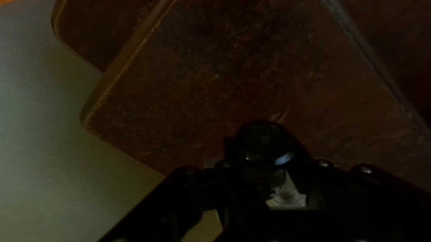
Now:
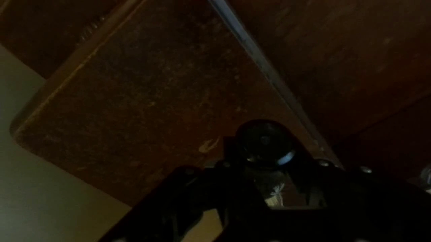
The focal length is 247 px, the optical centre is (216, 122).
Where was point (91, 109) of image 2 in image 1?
[155, 88]
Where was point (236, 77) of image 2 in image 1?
[309, 35]
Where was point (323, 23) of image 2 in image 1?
out of view
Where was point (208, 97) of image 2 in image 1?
[276, 63]
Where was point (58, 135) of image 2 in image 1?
[124, 119]
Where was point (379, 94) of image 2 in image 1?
out of view
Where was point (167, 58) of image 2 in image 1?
[232, 21]
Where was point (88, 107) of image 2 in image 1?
[152, 86]
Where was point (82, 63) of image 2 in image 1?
[145, 38]
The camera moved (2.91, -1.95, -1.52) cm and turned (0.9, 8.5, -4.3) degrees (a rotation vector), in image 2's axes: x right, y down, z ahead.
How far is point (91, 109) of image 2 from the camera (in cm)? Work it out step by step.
Same point in image 1: (155, 88)
Lens distortion: small
Without the rotation = (155, 88) rotated by (-0.9, -8.5, 4.3) degrees = (117, 84)
Parallax in x = 117 - 91 = 26 px
Pixels from centre = 117 - 216 = -99 px
Depth = (focal length * move right - pixels from centre * move ahead) / parallax = (247 * 2.91 - (-99) * (-1.52)) / 26 = (718.77 - 150.48) / 26 = 568.29 / 26 = 21.9 cm
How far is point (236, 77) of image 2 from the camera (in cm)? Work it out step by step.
Same point in image 1: (309, 35)
Lens distortion: small
Without the rotation = (309, 35) rotated by (-0.9, -8.5, 4.3) degrees = (274, 49)
Parallax in x = 274 - 236 = 38 px
Pixels from centre = 274 - 216 = 58 px
Depth = (focal length * move right - pixels from centre * move ahead) / parallax = (247 * 2.91 - 58 * (-1.52)) / 38 = (718.77 - (-88.16)) / 38 = 806.93 / 38 = 21.2 cm
